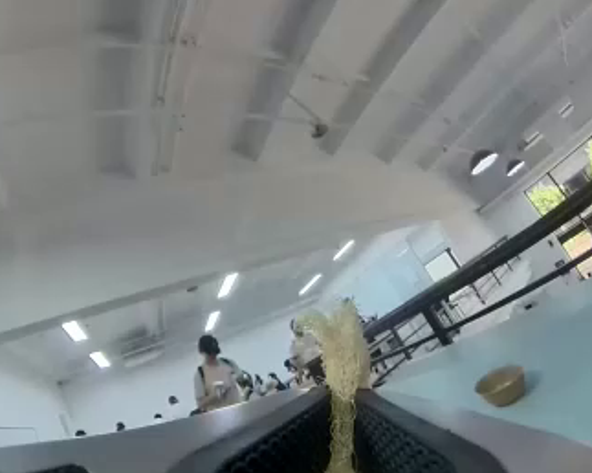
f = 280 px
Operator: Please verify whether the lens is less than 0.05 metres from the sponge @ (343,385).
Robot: No.
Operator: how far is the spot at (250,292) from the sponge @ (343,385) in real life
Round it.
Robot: approx 6.3 metres
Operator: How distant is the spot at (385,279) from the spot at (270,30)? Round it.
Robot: About 5.2 metres.
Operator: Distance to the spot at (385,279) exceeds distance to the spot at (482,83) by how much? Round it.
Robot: That's about 2.0 metres.
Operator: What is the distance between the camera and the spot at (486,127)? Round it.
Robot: 5.0 metres or so.
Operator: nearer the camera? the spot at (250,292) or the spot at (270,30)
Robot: The spot at (270,30) is in front.
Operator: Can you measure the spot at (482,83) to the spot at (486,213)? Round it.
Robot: I get 3.7 metres.
